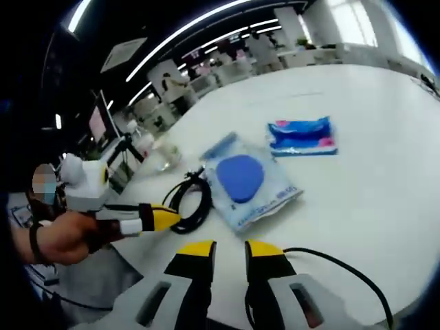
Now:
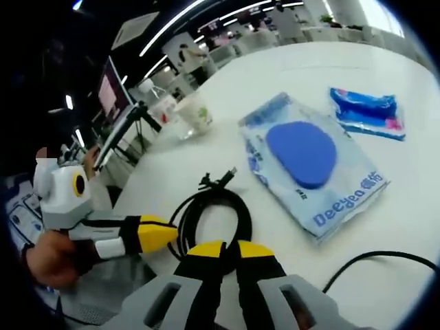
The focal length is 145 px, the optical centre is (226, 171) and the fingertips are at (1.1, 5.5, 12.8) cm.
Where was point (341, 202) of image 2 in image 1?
[257, 209]
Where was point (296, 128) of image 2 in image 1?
[237, 161]
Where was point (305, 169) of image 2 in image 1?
[238, 189]
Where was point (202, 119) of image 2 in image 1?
[174, 155]
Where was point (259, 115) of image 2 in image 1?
[213, 152]
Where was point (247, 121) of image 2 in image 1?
[205, 156]
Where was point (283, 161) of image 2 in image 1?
[224, 185]
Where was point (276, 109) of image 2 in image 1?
[225, 146]
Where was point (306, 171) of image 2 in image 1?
[238, 191]
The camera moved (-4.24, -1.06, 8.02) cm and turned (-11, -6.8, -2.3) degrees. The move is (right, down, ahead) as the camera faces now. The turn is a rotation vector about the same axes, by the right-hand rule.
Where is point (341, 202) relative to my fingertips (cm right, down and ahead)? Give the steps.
Match in image 1: (257, 209)
Lens distortion: too large to triangulate
Estimated depth: about 9.5 cm
Right of the camera: about 10.1 cm
Down from the camera: about 2.7 cm
From the fingertips = (right, down, depth) - fingertips = (10.1, 2.7, 9.5) - (1.1, 5.5, 12.8) = (9.0, -2.8, -3.3) cm
Between the fingers? no
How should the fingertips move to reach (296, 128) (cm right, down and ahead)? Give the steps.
Match in image 1: (237, 161)
Lens distortion: too large to triangulate
Estimated depth: about 17.6 cm
Right of the camera: about 9.6 cm
Down from the camera: about -5.9 cm
From the fingertips = (right, down, depth) - fingertips = (9.6, -5.9, 17.6) - (1.1, 5.5, 12.8) = (8.5, -11.4, 4.8) cm
Between the fingers? no
